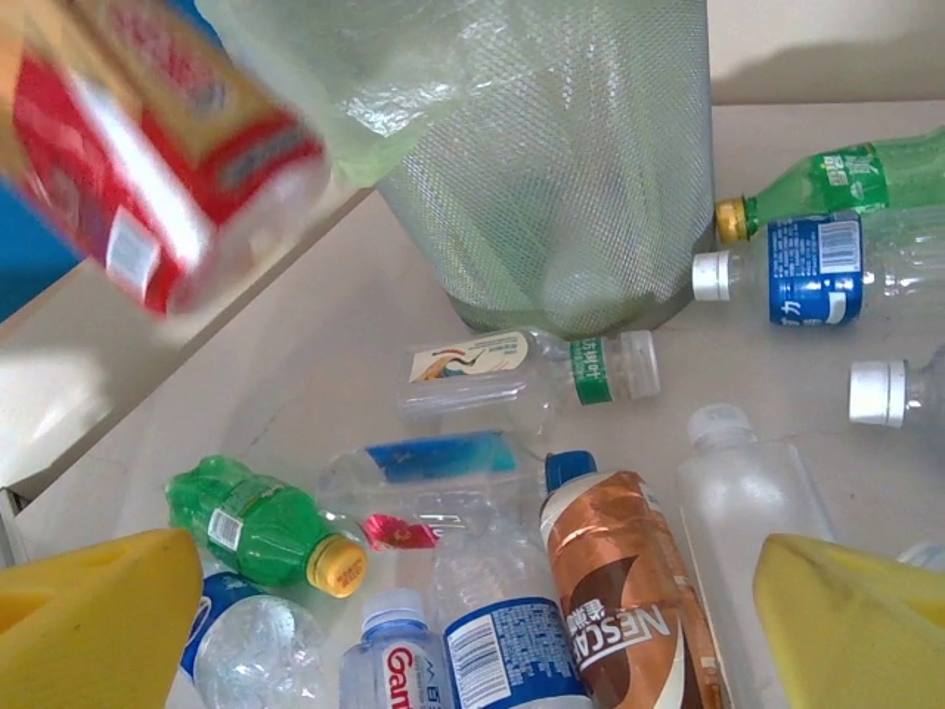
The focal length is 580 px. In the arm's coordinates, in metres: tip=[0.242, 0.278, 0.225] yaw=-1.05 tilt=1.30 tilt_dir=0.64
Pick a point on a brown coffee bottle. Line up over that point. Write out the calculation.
Brown coffee bottle: at (620, 606)
Where the gripper would land: below the picture
Error right in the picture ≈ 0.001 m
Error up in the picture ≈ 0.054 m
Picture right, in the arm's axes = (cos(yaw), sin(yaw)) = (cos(-1.05), sin(-1.05)) = (0.498, -0.867)
Picture up, in the arm's axes = (-sin(yaw), cos(yaw)) = (0.867, 0.498)
Move = error right · picture right + error up · picture up = 0.001 · (0.498, -0.867) + 0.054 · (0.867, 0.498) = (0.047, 0.026) m
Goal = tip + move = (0.242, 0.278) + (0.047, 0.026) = (0.289, 0.304) m
Distance to move = √(0.047² + 0.026²) = 0.054 m
Lined up before the move (within 0.02 m)? 0.054 ≥ 0.02, so no
